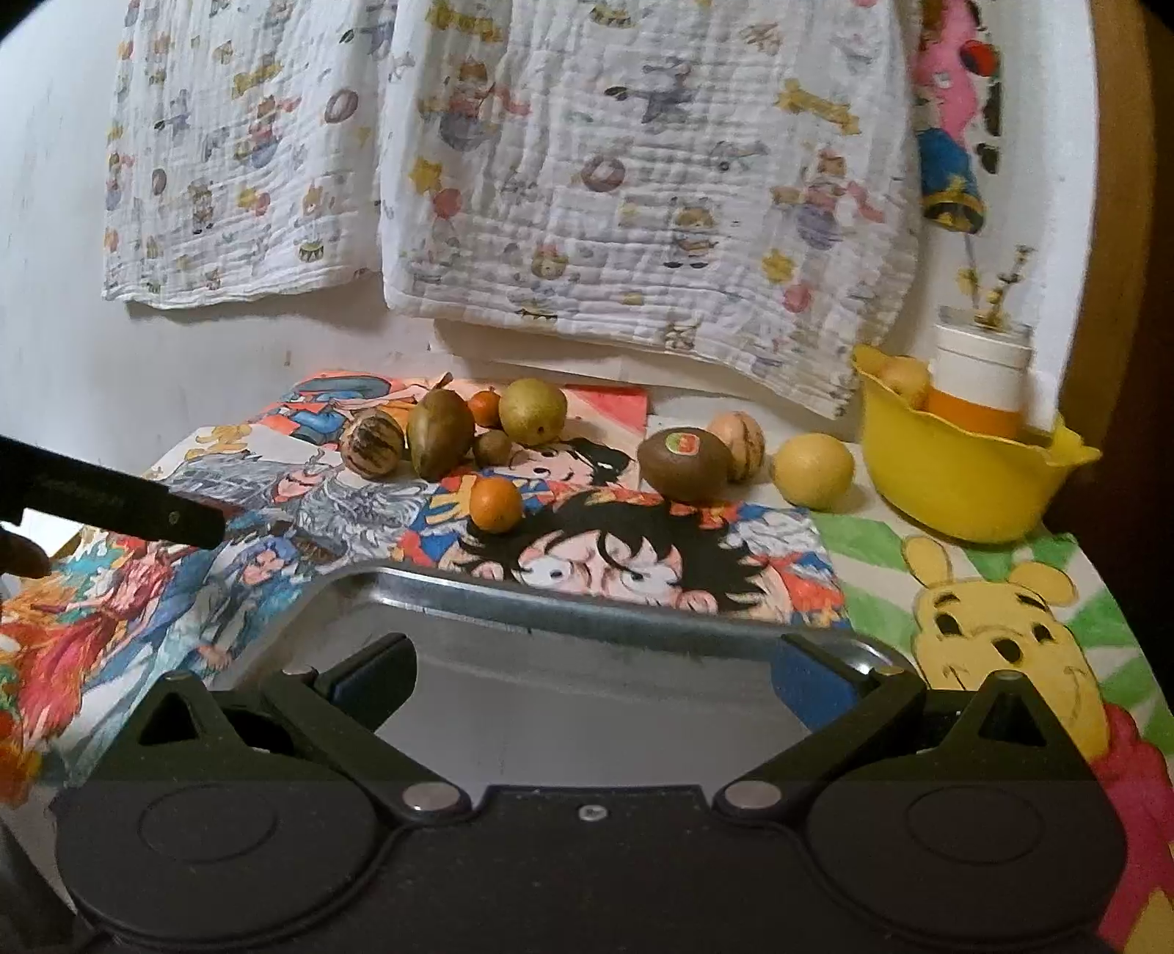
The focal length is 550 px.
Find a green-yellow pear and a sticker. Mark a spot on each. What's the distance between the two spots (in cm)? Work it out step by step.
Green-yellow pear: pixel (533, 412), depth ≈ 41.7 cm
Sticker: pixel (682, 443), depth ≈ 36.1 cm
Gap in the image plane ≈ 10.9 cm
Depth gap = 41.7 - 36.1 = 5.6 cm
Distance = sqrt(gap in the image plane^2 + depth gap^2) = sqrt(10.9^2 + 5.6^2) = 12.3 cm
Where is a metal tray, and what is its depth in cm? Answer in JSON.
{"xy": [513, 601], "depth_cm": 26.7}
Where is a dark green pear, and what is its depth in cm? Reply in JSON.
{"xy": [438, 432], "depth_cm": 37.7}
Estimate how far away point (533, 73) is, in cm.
35.4
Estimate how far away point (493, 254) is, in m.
0.43
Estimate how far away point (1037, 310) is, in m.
0.39
